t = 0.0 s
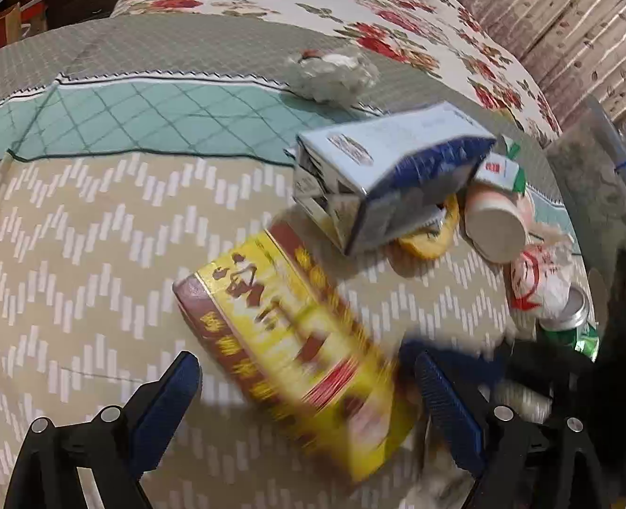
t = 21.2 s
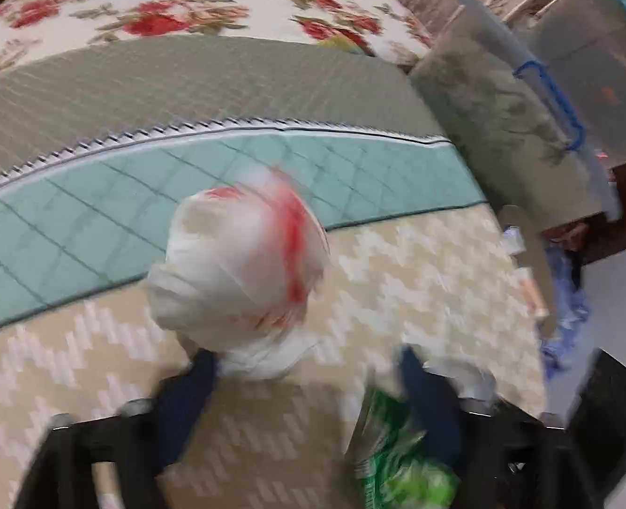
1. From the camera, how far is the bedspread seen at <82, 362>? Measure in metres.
0.087
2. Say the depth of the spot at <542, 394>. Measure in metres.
0.237
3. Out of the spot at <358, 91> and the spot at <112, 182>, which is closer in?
spot at <112, 182>
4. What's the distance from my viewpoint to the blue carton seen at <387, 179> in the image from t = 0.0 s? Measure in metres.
0.107
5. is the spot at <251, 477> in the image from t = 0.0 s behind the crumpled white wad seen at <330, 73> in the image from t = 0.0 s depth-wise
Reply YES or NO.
NO
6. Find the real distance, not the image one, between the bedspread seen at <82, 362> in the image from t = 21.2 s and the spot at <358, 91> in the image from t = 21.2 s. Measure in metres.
0.321
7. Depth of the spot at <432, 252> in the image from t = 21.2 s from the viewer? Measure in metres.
0.214
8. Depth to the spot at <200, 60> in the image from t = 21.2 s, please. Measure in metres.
0.194
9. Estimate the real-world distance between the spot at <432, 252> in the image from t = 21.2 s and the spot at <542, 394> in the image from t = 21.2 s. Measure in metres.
0.253
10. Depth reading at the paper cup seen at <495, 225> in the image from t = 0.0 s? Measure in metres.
0.187
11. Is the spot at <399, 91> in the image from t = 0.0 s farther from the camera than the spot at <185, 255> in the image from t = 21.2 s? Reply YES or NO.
YES
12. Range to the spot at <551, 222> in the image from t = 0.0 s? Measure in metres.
0.314
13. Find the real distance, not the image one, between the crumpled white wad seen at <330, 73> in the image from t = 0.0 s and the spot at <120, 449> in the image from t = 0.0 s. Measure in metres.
0.227
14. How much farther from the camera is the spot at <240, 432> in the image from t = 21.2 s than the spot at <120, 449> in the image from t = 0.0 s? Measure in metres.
0.058
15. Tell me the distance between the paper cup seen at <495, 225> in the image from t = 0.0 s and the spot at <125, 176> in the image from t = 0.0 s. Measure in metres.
0.252
